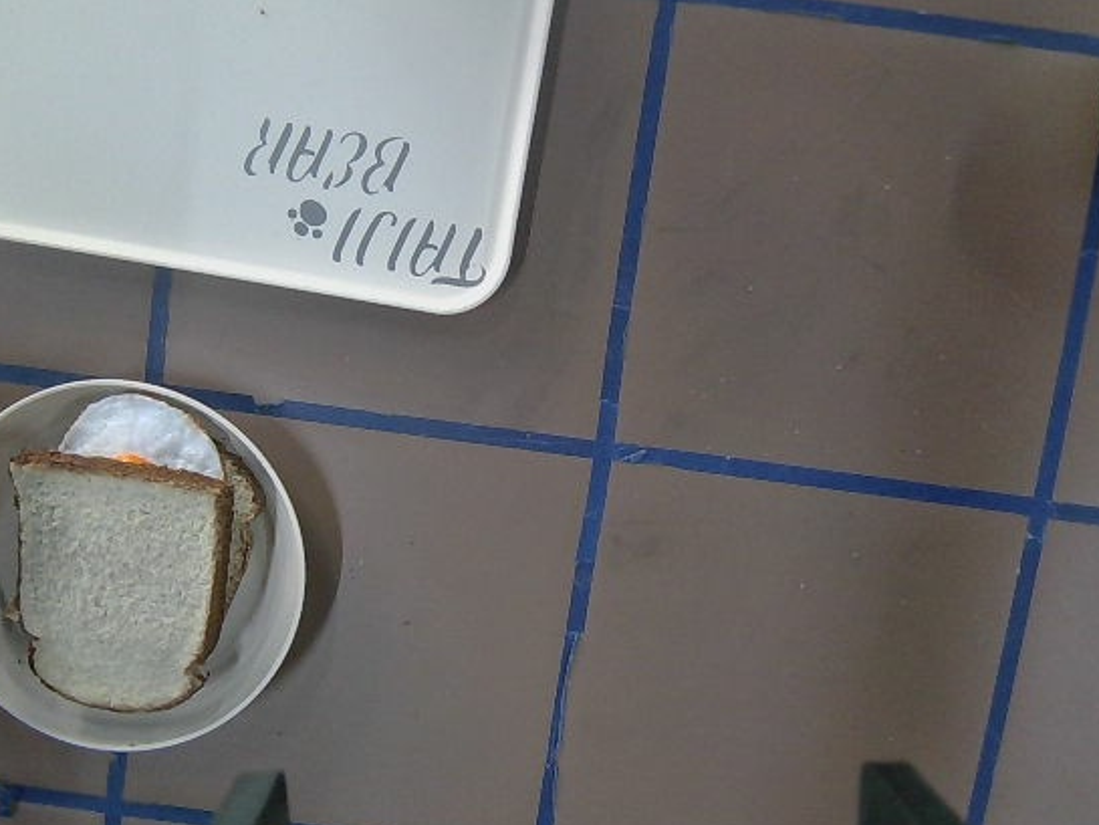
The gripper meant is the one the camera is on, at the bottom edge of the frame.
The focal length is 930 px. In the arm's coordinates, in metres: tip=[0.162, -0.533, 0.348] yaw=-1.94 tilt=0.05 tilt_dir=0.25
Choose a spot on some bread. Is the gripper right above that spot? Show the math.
Bread: pixel (124, 541)
Spot straight below the gripper: (540, 521)
Offset right in the picture ≈ -0.209 m
Offset up in the picture ≈ -0.002 m
Picture right, in the arm's axes = (cos(yaw), sin(yaw)) = (cos(-1.94), sin(-1.94)) = (-0.361, -0.933)
Picture up, in the arm's axes = (-sin(yaw), cos(yaw)) = (0.933, -0.361)
Move = offset right · picture right + offset up · picture up = -0.209 · (-0.361, -0.933) + (-0.002) · (0.933, -0.361) = (0.074, 0.196) m
New position = tip + move = (0.162, -0.533) + (0.074, 0.196) = (0.236, -0.337) m
Length of the move = √(0.074² + 0.196²) = 0.210 m
Lined up (within 0.02 m)? 0.210 ≥ 0.02, so no
